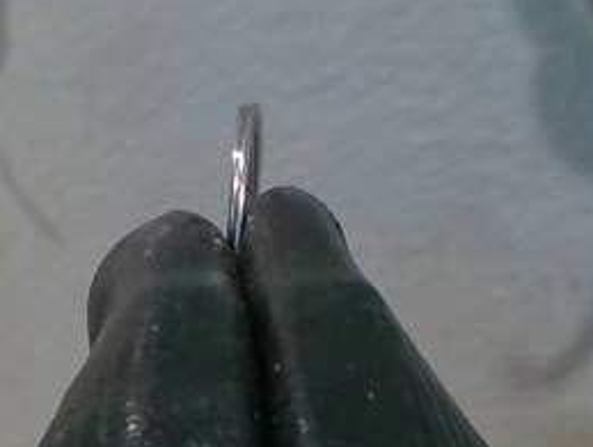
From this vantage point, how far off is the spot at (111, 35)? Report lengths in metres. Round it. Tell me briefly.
Its depth is about 0.22 m.
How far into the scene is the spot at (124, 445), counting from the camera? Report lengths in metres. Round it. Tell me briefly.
Close to 0.06 m.
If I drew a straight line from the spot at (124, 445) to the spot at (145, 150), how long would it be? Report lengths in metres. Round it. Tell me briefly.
Roughly 0.16 m.
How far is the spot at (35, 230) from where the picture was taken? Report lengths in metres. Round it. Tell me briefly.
0.26 m or so.
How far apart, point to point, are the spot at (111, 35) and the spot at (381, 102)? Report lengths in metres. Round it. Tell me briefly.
Best guess: 0.08 m.
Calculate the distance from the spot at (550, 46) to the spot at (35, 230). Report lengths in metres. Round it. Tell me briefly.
The distance is about 0.17 m.
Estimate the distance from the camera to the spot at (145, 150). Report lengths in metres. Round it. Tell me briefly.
The spot at (145, 150) sits about 0.22 m away.
